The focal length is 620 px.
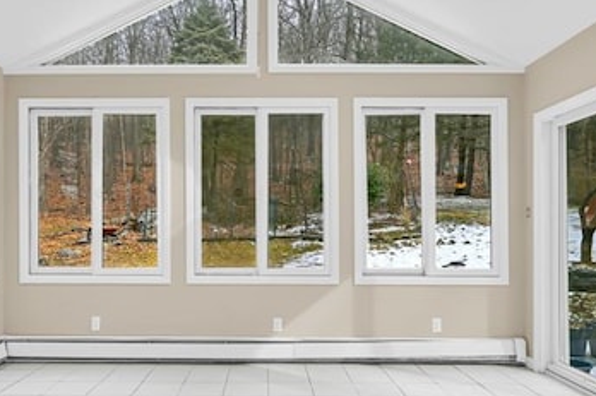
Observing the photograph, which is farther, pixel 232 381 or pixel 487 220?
pixel 487 220

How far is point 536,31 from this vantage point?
16.1 feet

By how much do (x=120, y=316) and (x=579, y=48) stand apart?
14.1ft

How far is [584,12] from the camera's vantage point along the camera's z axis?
14.2ft

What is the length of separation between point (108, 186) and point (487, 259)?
11.5 feet

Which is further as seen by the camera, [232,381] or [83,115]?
[83,115]

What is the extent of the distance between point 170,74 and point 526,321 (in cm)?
387

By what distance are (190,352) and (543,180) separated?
3.36 meters

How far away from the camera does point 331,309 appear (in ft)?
18.1

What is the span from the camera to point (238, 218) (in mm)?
5635

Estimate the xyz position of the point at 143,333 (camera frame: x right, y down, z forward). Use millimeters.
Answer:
(-1401, 1221, 5454)

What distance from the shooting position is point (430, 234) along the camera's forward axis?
5661 millimetres

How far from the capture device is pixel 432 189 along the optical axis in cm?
570

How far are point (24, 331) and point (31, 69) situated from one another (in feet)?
7.77

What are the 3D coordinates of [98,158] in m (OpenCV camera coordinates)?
(-1.82, -0.36, 5.56)

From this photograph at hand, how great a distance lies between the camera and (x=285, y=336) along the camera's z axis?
216 inches

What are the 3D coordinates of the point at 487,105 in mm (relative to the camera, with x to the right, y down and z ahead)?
(1691, -825, 5702)

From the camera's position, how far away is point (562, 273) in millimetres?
5098

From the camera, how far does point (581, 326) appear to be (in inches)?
189

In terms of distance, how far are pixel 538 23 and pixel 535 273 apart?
2.02 m
